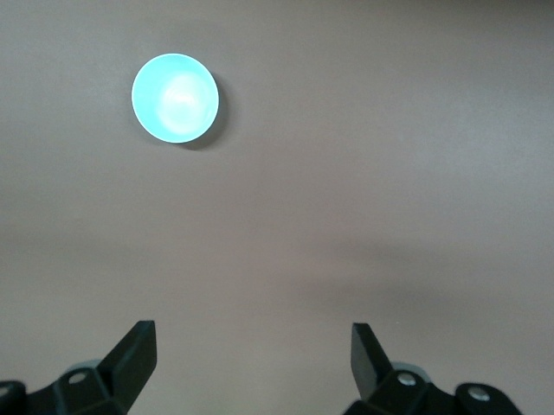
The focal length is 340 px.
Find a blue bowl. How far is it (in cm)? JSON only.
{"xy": [174, 94], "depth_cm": 49.6}
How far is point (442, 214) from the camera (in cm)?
54.2
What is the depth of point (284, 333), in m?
0.573
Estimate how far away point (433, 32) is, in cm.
49.4
